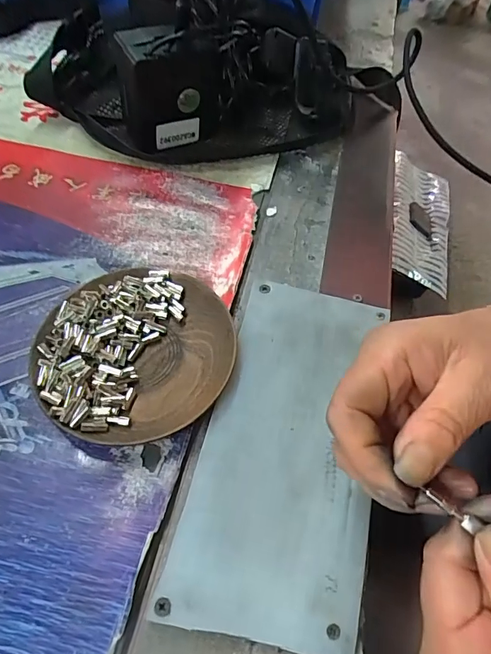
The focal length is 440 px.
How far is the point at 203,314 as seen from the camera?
28.2 centimetres

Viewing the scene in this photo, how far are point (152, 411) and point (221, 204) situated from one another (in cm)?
18.1

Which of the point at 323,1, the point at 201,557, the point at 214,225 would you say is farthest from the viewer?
the point at 323,1

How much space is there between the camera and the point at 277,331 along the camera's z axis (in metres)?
0.283

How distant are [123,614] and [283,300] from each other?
0.193 meters

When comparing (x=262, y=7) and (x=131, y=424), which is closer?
(x=131, y=424)

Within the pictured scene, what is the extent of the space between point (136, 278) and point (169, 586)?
178 millimetres

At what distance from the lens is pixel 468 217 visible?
1.243 metres

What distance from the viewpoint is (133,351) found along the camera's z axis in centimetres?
27.0

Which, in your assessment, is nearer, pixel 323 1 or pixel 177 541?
pixel 177 541

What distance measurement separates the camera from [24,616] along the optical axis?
204 mm

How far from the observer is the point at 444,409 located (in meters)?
0.180

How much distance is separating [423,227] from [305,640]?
111.3 cm

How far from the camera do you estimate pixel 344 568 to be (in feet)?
0.699

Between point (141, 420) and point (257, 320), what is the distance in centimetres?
9.5

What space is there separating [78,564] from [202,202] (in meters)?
0.258

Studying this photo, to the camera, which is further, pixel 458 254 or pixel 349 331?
pixel 458 254

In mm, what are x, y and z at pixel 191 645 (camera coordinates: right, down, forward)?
(-24, 144, 201)

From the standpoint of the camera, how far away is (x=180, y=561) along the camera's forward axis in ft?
0.696

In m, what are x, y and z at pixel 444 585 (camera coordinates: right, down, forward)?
(0.077, 0.099, 0.170)

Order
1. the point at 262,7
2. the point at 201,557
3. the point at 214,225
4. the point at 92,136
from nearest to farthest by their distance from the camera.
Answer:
the point at 201,557 < the point at 214,225 < the point at 92,136 < the point at 262,7

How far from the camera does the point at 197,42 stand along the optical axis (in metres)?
0.333

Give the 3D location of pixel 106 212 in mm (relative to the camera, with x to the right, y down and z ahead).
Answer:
(-108, -89, 342)
